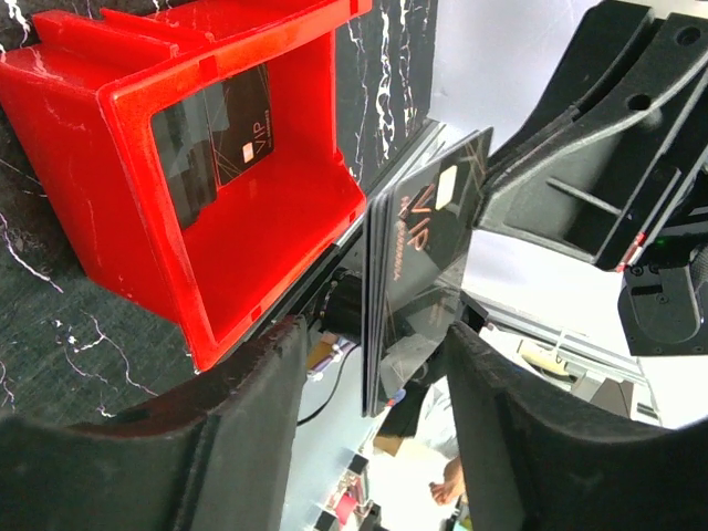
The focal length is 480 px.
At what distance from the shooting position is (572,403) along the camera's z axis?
0.260 feet

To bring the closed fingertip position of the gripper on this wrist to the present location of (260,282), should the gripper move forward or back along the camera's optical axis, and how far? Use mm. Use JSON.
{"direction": "forward", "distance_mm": 81}

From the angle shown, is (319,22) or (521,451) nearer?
(521,451)

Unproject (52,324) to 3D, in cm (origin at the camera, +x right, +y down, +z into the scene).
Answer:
(-13.7, 2.7, 22.4)

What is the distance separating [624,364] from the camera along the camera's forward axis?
2.290ft

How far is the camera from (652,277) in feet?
0.881

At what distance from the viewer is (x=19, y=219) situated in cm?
19.5

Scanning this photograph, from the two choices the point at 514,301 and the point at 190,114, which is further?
the point at 514,301

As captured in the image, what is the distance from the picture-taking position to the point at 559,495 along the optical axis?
53mm

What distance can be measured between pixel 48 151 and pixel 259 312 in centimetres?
10.3

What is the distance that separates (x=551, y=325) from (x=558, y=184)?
63.1 cm

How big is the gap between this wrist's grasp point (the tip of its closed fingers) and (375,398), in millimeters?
24

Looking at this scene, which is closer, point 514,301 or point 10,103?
point 10,103

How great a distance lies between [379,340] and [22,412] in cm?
18.8

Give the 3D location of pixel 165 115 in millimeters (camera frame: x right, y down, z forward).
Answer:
(-85, -68, 221)

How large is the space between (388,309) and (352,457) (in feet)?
2.507

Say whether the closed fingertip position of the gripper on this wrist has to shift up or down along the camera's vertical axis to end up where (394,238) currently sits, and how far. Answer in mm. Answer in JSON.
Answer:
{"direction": "up", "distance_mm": 26}

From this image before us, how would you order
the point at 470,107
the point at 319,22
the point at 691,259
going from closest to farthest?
1. the point at 319,22
2. the point at 691,259
3. the point at 470,107

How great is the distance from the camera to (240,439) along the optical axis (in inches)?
3.08

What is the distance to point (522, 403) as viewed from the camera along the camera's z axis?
7.8 centimetres

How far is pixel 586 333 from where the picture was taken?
0.719 meters

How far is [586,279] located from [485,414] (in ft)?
2.118

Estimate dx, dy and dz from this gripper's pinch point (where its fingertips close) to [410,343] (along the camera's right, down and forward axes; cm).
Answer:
(1.3, 0.6, 0.7)

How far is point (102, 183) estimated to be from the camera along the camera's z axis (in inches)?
6.55

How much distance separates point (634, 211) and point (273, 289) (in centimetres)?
16.3

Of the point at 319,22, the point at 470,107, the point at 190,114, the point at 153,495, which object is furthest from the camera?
the point at 470,107

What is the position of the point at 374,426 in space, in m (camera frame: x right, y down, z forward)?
(0.040, 0.303, 0.897)
